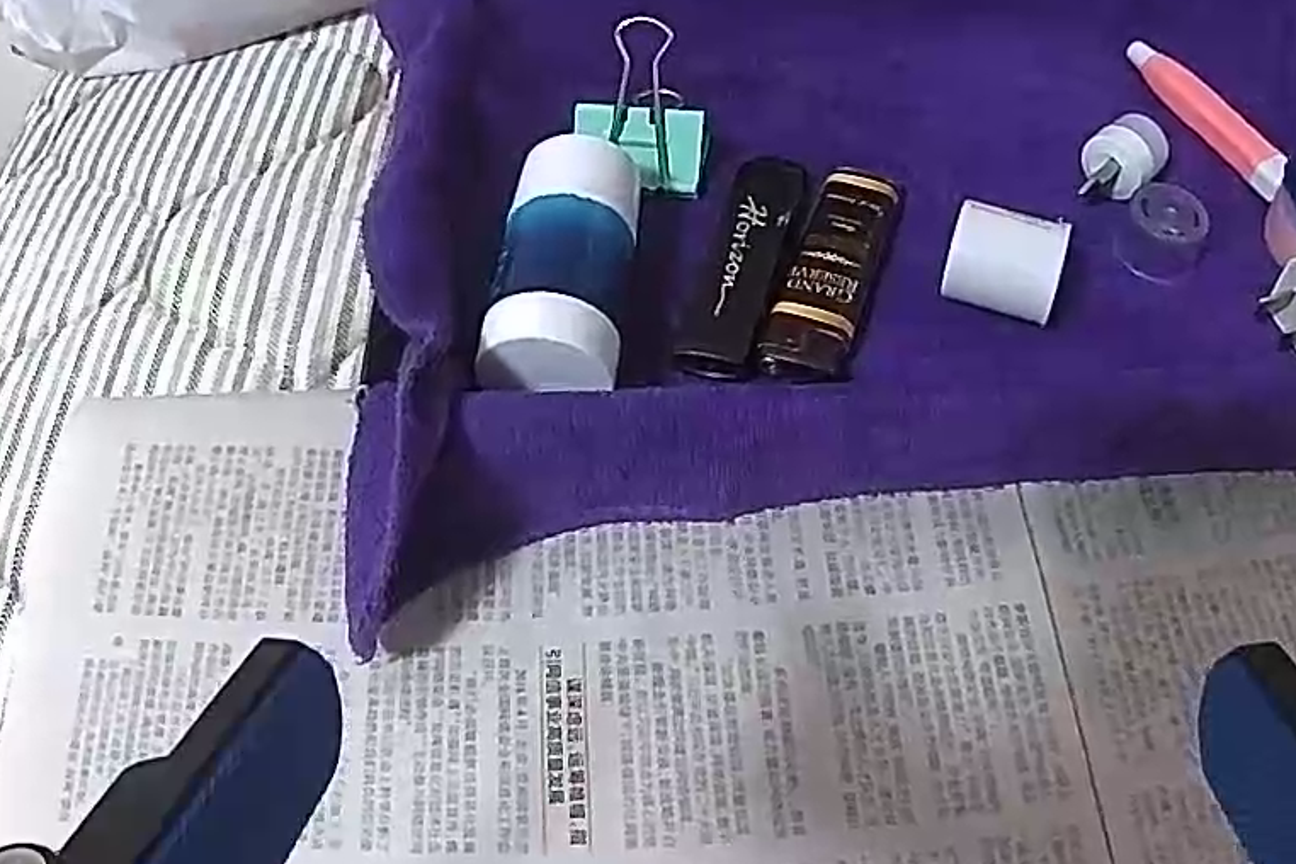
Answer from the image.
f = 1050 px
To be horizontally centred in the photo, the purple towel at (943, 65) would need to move left.
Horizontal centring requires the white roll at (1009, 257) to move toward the left.
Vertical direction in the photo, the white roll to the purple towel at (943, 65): up.
